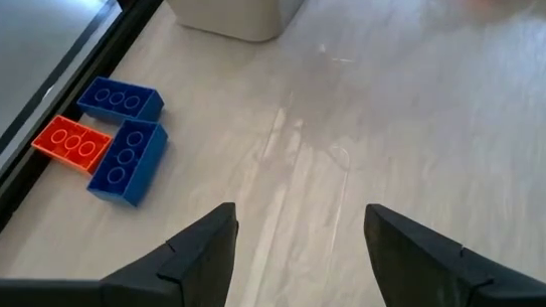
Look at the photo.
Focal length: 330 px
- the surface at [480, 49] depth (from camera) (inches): 11.2
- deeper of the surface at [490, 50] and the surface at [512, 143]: surface at [490, 50]
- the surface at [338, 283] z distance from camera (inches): 7.8
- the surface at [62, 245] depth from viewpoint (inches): 9.1
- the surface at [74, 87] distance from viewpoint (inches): 11.7
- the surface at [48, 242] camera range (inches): 9.2
